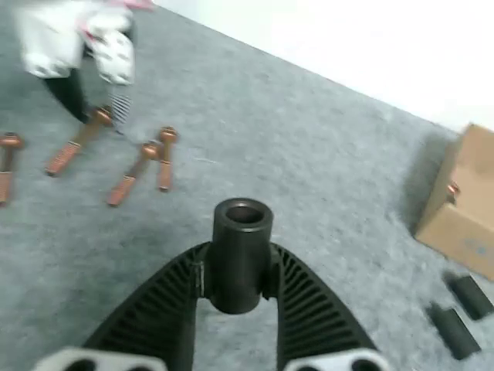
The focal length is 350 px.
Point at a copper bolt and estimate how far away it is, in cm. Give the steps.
Pixel: (57, 164)
Endpoints: (47, 173), (109, 111)
Span in pixels = √((109 − 47)² + (173 − 111)²) = 88 px
True span ≈ 7.5 cm
Distance from the camera = focal length × true span / span in pixels = 350 × 7.5 / 88 = 29.8 cm
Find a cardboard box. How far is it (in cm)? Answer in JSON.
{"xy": [455, 226], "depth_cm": 28.8}
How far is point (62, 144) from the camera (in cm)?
32.4
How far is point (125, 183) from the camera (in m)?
0.300
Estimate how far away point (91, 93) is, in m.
0.382
